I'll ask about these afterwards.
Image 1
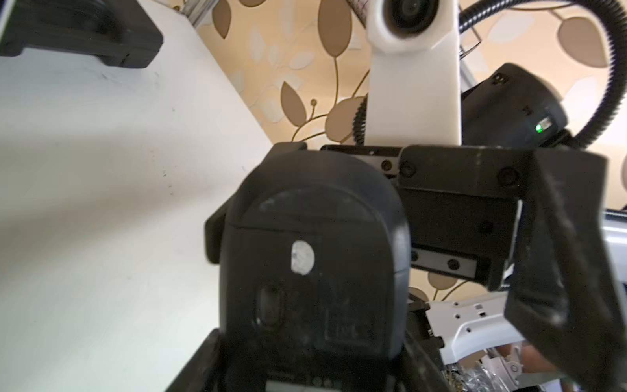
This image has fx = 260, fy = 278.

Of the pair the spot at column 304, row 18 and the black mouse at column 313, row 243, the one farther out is the spot at column 304, row 18.
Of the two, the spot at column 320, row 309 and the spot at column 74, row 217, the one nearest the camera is the spot at column 320, row 309.
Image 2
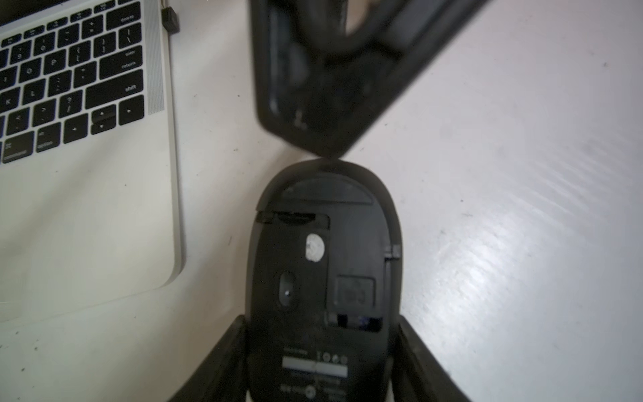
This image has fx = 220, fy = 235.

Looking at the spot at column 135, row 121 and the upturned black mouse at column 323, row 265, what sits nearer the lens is the upturned black mouse at column 323, row 265.
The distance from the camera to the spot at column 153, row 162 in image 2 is 13.0 centimetres.
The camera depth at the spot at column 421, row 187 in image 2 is 10.9 centimetres.
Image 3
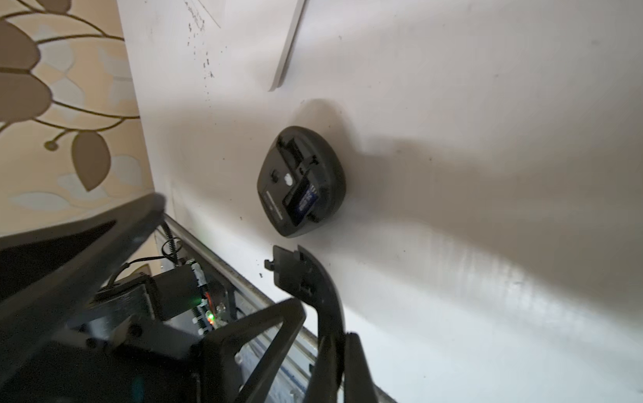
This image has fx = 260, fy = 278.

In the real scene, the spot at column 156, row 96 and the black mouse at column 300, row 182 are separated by 36.7 centimetres, point to point.
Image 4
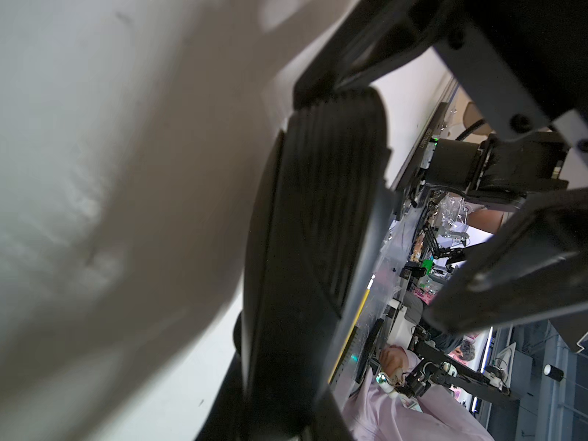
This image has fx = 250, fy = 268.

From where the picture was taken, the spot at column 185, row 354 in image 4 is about 9.5 centimetres away.
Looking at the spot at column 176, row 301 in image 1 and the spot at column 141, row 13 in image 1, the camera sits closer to the spot at column 176, row 301 in image 1.
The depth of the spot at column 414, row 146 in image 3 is 12.7 centimetres.
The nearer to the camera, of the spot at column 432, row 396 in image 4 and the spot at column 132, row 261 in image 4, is the spot at column 132, row 261 in image 4.
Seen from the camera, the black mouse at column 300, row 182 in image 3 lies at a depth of 15.8 centimetres.
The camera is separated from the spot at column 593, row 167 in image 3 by 8.5 centimetres.
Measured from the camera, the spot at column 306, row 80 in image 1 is 63.8 centimetres away.
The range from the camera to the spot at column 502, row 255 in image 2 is 9.9 centimetres.
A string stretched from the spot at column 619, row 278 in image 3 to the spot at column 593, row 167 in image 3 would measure 3.8 centimetres.
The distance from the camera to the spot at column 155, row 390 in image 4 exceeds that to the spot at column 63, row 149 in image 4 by 4.3 centimetres.
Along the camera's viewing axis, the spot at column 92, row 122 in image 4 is 4.6 centimetres out.
